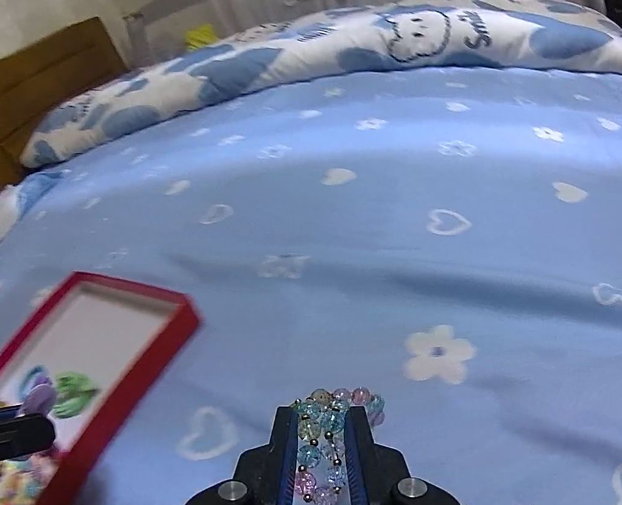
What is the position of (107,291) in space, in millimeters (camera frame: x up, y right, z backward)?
(-33, -212, -349)

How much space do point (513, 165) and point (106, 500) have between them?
18.53 inches

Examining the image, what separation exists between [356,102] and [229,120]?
0.872 ft

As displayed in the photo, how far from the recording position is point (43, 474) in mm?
188

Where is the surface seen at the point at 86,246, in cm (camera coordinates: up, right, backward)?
(2.2, -32.8, -48.1)

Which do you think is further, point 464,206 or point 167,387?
point 464,206

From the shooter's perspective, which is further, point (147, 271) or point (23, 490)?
point (147, 271)

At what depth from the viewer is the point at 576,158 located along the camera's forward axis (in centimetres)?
35.2

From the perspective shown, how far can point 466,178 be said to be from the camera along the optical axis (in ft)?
1.167

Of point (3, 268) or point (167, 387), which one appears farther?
point (3, 268)

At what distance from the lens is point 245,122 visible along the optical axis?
0.693 meters

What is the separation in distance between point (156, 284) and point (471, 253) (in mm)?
286

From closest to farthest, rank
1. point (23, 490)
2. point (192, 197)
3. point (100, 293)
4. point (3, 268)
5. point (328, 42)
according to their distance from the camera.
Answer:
1. point (23, 490)
2. point (100, 293)
3. point (192, 197)
4. point (3, 268)
5. point (328, 42)

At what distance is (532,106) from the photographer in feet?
1.624

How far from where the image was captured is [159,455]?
19.5 centimetres

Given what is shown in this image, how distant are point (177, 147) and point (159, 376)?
56.1 cm

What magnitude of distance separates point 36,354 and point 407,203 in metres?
0.413

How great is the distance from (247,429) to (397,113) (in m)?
0.495

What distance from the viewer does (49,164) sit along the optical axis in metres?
1.112

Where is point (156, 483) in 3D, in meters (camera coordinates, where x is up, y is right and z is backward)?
(-0.133, -0.094, -0.178)

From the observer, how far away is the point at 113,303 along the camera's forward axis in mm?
343

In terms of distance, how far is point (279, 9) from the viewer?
133.5cm

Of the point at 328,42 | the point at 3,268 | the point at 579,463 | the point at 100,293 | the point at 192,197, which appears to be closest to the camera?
the point at 579,463
